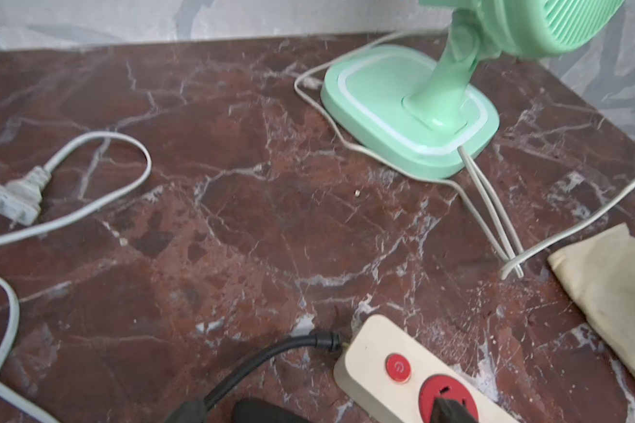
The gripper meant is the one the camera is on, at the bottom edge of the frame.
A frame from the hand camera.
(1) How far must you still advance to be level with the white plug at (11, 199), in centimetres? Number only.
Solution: 14.9
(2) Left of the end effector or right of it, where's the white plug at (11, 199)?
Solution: left
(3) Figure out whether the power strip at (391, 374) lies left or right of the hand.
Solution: right
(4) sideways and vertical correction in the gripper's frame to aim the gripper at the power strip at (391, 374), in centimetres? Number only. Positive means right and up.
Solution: [4.5, -7.3]
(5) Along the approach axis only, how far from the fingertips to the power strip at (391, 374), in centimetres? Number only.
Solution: 7.8
